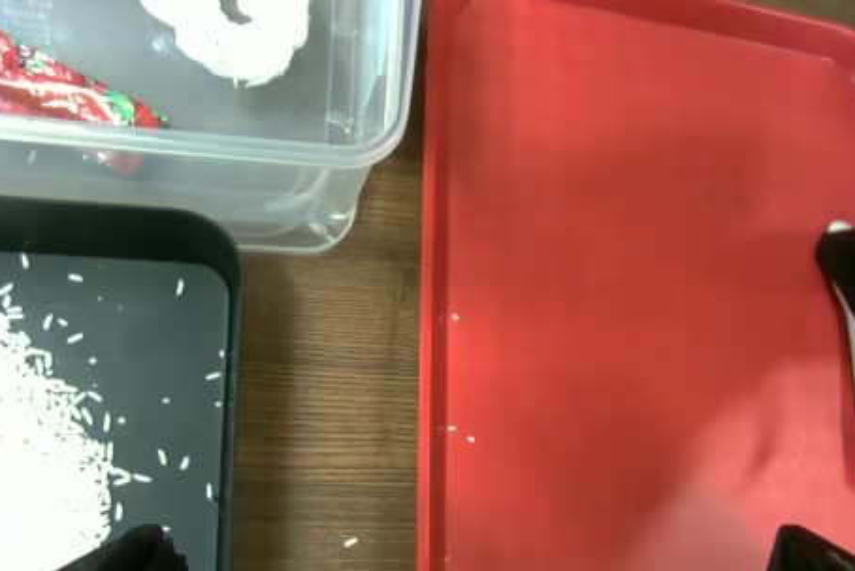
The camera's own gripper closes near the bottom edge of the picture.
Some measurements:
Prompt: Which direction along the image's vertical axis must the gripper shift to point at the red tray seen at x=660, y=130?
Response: Up, in its own frame.

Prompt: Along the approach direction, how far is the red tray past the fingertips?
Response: Around 28.5 cm to go.

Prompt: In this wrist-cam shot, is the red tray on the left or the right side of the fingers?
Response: Right, as far as I can tell.

